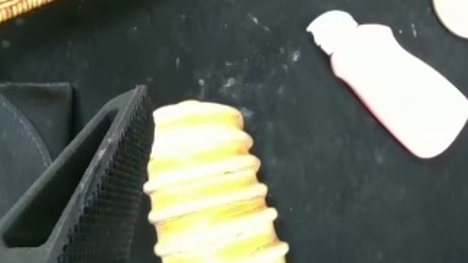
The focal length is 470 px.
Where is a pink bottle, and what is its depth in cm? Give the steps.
Location: (406, 93)
Edge pixels: (327, 13), (452, 139)
Span in the image = √((452 − 327)² + (139 − 13)²) = 177 px
Physical span ≈ 11.4 cm
Distance from the camera = focal length × physical span / span in the image = 470 × 11.4 / 177 = 30.3 cm
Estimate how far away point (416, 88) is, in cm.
30.1
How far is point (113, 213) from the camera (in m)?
0.09
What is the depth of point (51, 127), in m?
0.24
